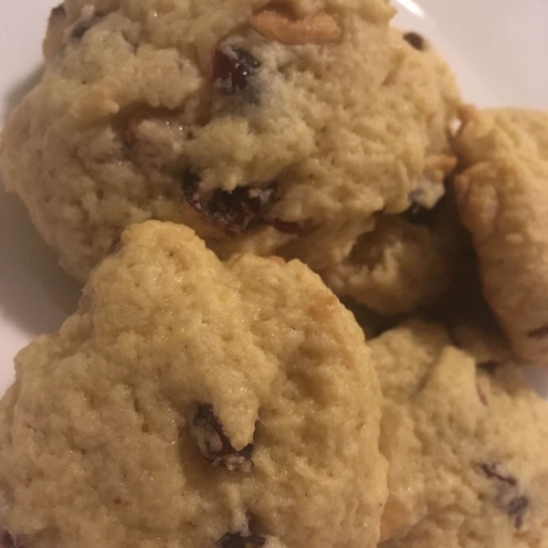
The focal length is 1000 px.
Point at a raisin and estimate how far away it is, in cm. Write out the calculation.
Pixel: (218, 441)
Edge pixels: (194, 415), (246, 471)
Apparent size = sqrt((246 - 194)**2 + (471 - 415)**2) = 76 px
Actual size ~ 1.1 cm
Distance from the camera = focal length * actual size / apparent size = 1000 * 1.1 / 76 = 14.5 cm
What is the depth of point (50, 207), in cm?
16.6
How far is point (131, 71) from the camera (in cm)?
16.0
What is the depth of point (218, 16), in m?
0.161
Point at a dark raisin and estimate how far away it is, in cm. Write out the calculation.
Pixel: (228, 204)
Edge pixels: (183, 194), (266, 211)
Apparent size = sqrt((266 - 183)**2 + (211 - 194)**2) = 85 px
Actual size ~ 1.4 cm
Distance from the camera = focal length * actual size / apparent size = 1000 * 1.4 / 85 = 16.5 cm
